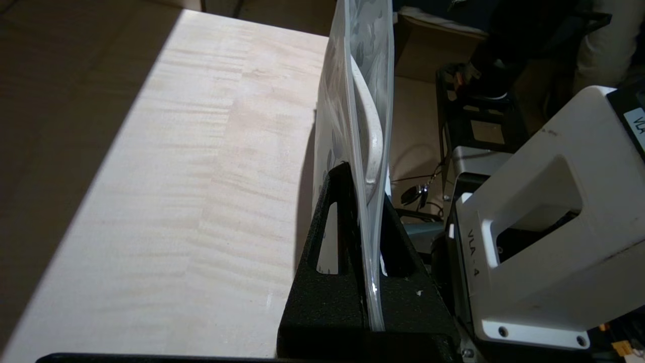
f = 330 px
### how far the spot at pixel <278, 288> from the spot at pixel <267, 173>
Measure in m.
Roughly 0.096 m

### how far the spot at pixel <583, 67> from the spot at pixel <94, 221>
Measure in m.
Roughly 1.595 m

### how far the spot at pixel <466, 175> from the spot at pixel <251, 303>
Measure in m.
Roughly 0.403 m

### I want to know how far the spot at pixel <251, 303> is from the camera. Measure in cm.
Roughly 21.7 cm

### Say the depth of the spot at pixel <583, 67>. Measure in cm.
Roughly 122.6 cm

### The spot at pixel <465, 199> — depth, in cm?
Roughly 47.8 cm

